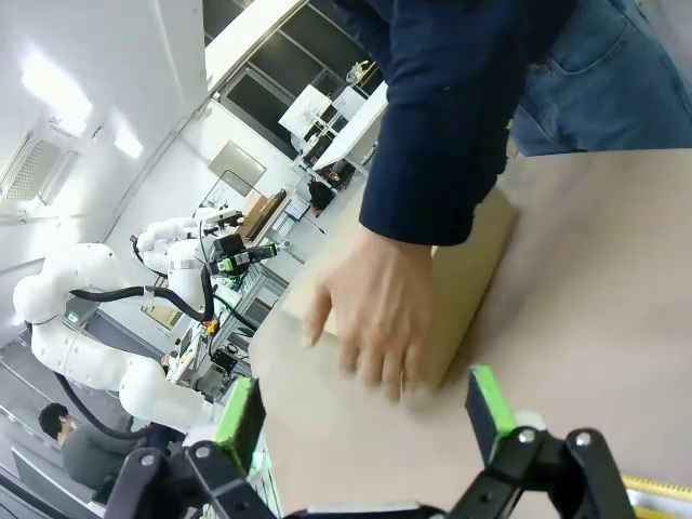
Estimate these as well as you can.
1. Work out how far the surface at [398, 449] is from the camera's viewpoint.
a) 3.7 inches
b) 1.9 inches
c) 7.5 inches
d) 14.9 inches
d
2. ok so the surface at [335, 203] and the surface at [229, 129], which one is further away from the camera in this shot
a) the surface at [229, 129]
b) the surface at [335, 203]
a
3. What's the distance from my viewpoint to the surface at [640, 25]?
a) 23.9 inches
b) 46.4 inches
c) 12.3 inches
c
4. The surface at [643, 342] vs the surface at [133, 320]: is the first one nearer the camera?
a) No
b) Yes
b
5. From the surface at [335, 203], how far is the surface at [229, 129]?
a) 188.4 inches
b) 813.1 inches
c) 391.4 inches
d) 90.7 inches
d
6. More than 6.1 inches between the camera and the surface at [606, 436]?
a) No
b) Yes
b
